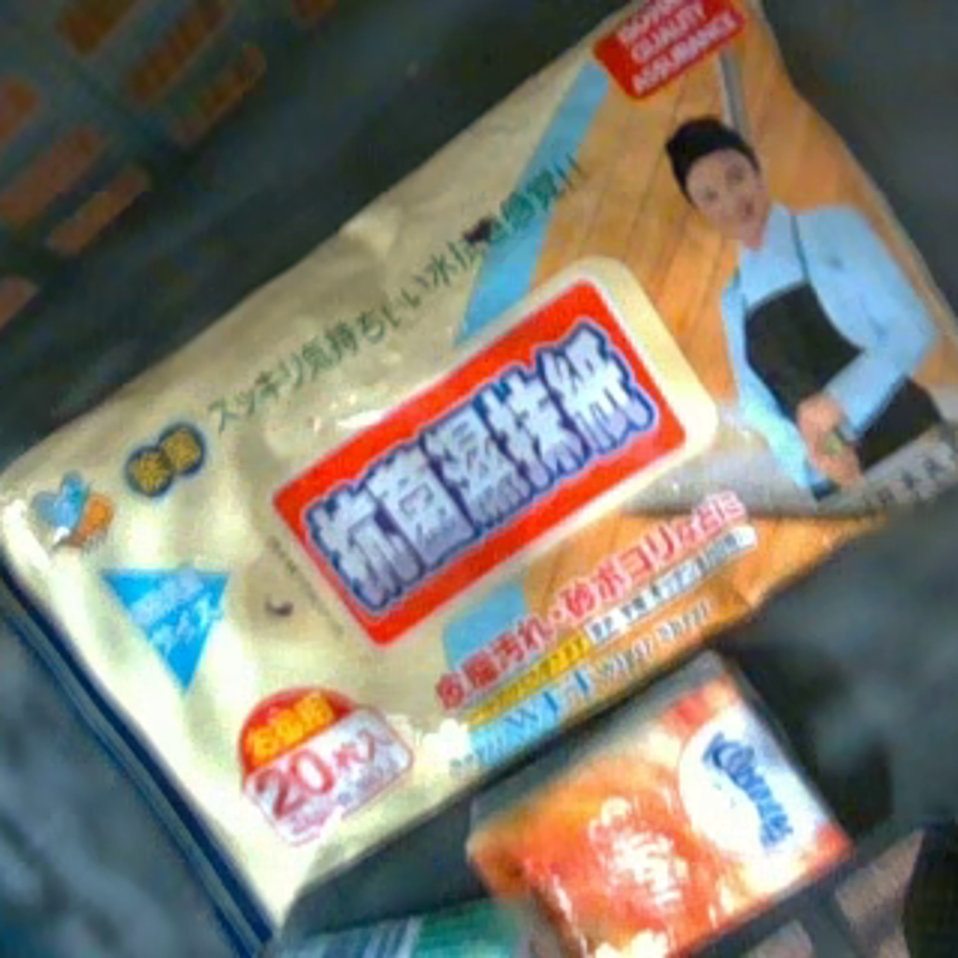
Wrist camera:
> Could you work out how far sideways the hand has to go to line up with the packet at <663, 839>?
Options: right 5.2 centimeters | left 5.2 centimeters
right 5.2 centimeters
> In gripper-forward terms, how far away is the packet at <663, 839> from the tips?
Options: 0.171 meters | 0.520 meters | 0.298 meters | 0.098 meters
0.098 meters
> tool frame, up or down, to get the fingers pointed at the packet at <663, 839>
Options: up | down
down
